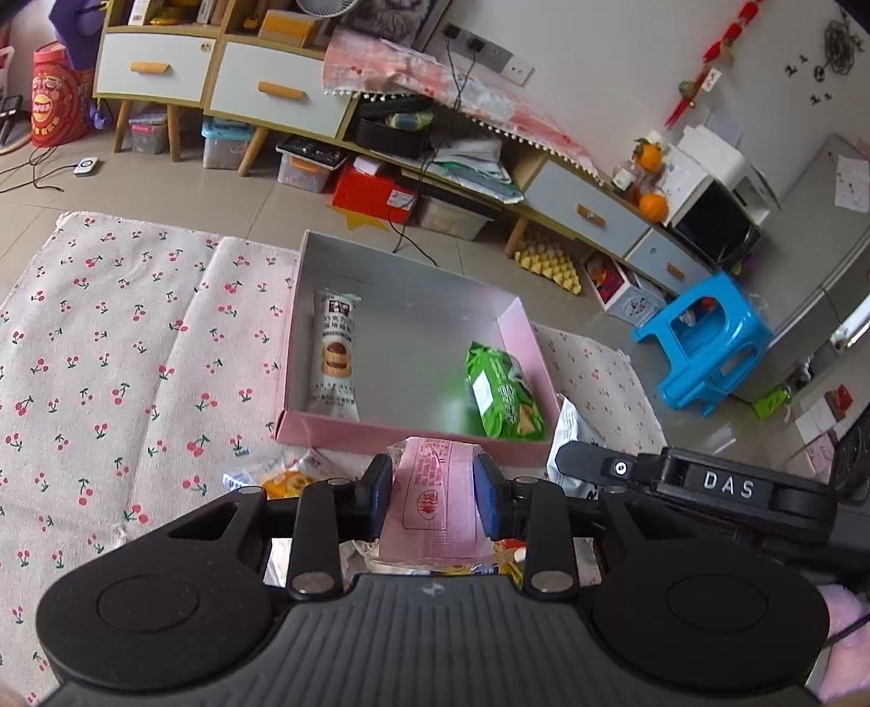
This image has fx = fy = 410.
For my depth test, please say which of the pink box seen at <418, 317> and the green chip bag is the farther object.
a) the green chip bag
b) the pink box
b) the pink box

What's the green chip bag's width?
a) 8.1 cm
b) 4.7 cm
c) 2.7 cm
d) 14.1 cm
b) 4.7 cm

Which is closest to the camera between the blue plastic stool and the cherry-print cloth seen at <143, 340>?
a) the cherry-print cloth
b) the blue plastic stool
a) the cherry-print cloth

